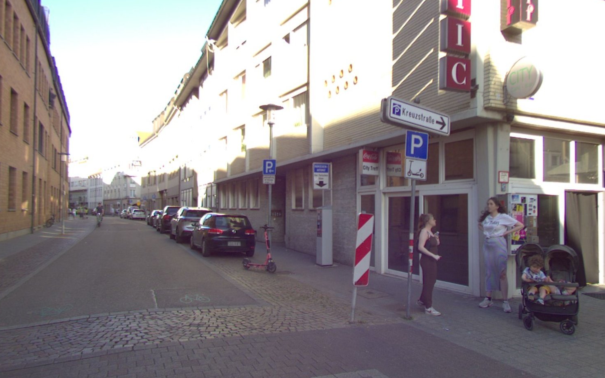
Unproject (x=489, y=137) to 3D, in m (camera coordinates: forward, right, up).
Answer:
(7.15, 3.30, 0.88)

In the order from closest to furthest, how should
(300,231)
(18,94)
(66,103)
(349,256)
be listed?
(349,256) → (300,231) → (18,94) → (66,103)

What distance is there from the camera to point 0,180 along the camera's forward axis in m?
18.6

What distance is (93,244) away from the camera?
692 inches

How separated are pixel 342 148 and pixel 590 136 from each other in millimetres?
5542

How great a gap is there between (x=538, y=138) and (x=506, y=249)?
2669 millimetres

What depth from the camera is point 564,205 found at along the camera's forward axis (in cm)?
783

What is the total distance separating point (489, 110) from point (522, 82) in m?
0.62

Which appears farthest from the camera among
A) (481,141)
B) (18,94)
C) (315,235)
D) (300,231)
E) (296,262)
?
(18,94)

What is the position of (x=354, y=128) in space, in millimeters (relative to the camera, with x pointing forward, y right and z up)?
(10968, 1406, 1579)

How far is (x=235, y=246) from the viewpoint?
43.7 feet

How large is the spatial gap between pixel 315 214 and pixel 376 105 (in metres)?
4.81

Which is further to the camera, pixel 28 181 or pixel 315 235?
pixel 28 181

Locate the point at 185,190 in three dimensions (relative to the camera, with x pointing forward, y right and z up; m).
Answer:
(38.31, -10.87, -0.13)

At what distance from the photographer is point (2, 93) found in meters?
18.7

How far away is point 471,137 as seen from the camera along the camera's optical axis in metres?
7.92

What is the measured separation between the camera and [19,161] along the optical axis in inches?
860

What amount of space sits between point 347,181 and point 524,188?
5.05 metres

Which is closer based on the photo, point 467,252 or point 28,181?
point 467,252

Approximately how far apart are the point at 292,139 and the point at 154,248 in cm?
656

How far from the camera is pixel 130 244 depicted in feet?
56.2

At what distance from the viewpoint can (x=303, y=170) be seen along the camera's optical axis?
49.9ft

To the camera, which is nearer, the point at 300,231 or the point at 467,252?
the point at 467,252
